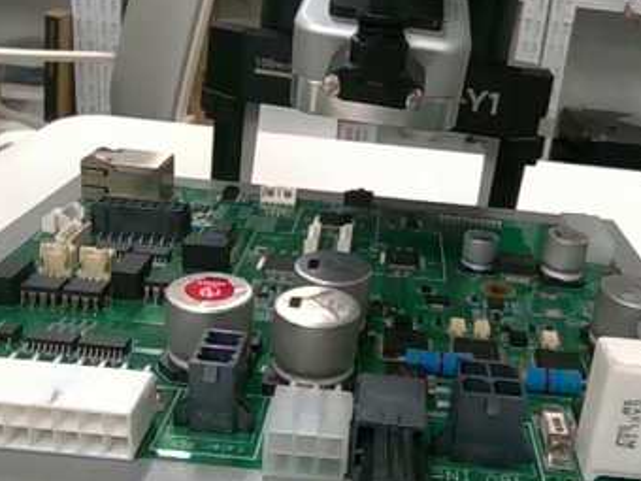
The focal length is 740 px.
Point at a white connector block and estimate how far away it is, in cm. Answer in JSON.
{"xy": [298, 431], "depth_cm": 12.8}
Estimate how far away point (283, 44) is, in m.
0.235
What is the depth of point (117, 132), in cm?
81.2
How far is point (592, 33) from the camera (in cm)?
274.5
